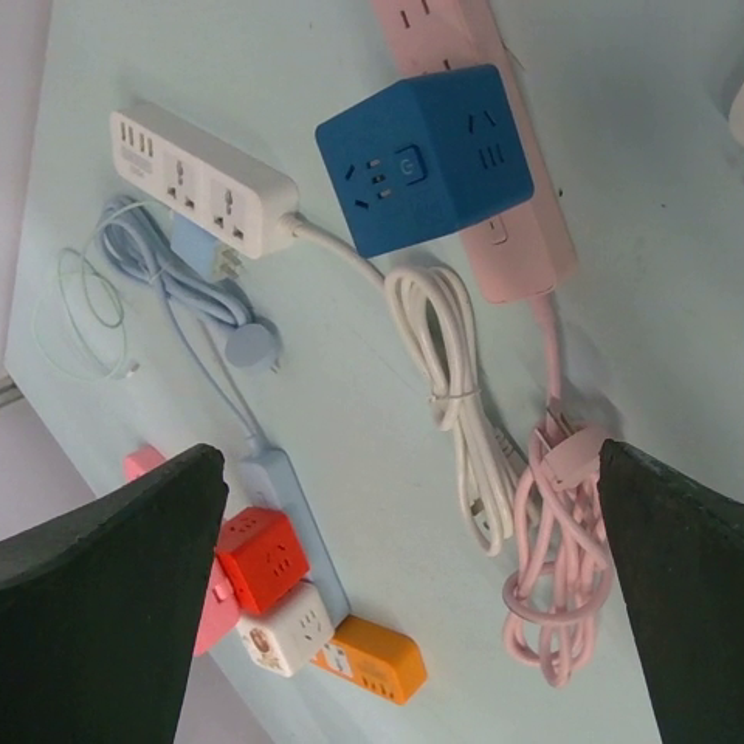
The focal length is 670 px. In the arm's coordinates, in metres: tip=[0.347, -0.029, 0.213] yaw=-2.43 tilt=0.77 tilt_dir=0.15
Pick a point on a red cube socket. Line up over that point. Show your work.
Red cube socket: at (259, 551)
Where the gripper would land: (703, 242)
Gap right in the picture ≈ -0.268 m
Gap up in the picture ≈ -0.292 m
Picture right, in the arm's axes = (cos(yaw), sin(yaw)) = (cos(-2.43), sin(-2.43)) = (-0.757, -0.653)
Picture up, in the arm's axes = (-sin(yaw), cos(yaw)) = (0.653, -0.757)
Move = gap right × picture right + gap up × picture up = -0.268 × (-0.757, -0.653) + (-0.292) × (0.653, -0.757) = (0.012, 0.396) m
Goal = tip + move = (0.347, -0.029) + (0.012, 0.396) = (0.359, 0.367) m
Distance to move = √(0.012² + 0.396²) = 0.396 m
Lined up before the move (within 0.02 m)? 0.396 ≥ 0.02, so no
